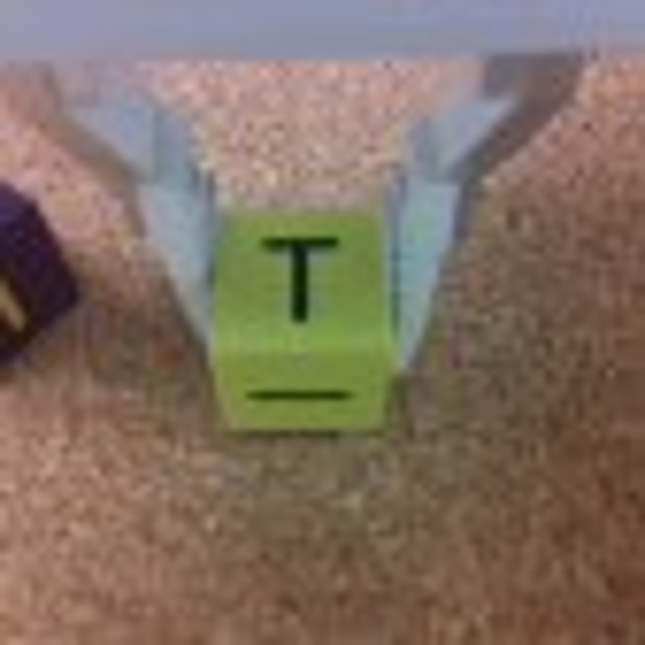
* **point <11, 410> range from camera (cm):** 18.1
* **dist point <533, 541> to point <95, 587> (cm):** 8.6
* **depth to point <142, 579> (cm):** 15.9
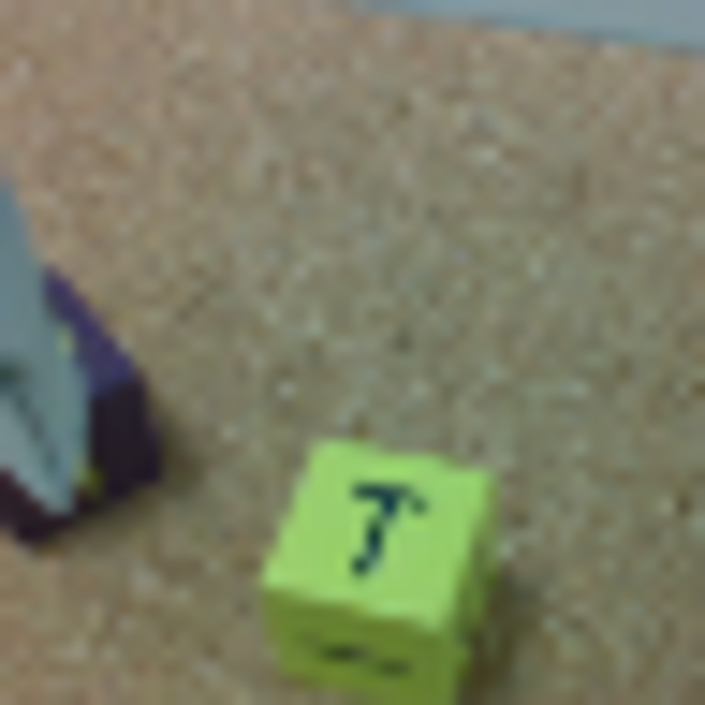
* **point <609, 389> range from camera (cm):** 33.3
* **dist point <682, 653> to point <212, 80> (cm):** 19.7
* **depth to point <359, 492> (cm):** 27.7
